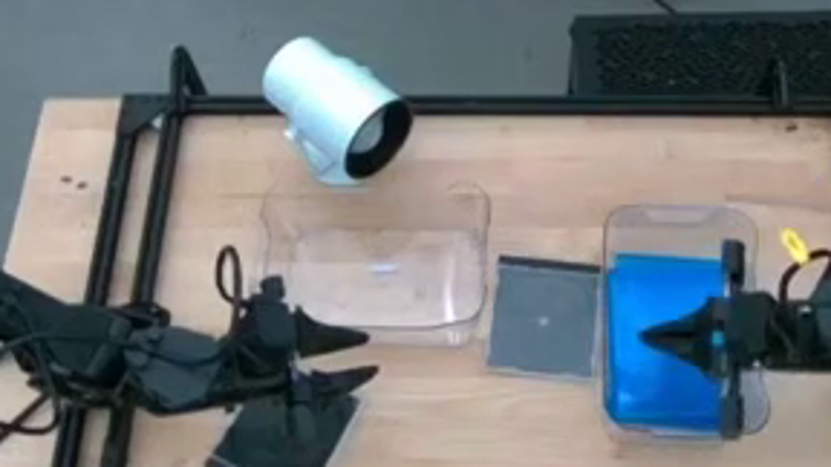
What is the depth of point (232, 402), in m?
0.831
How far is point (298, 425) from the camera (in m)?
0.797
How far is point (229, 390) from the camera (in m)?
0.821
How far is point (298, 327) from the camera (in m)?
0.875
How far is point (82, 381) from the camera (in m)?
0.789
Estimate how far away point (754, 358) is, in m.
0.762
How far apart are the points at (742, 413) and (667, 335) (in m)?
0.096
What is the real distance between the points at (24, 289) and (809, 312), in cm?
67.7
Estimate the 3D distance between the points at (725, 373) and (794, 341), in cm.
6.7
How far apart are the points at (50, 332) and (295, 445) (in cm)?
22.8
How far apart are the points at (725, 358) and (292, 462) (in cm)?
39.9
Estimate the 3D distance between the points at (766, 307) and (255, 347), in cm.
43.4
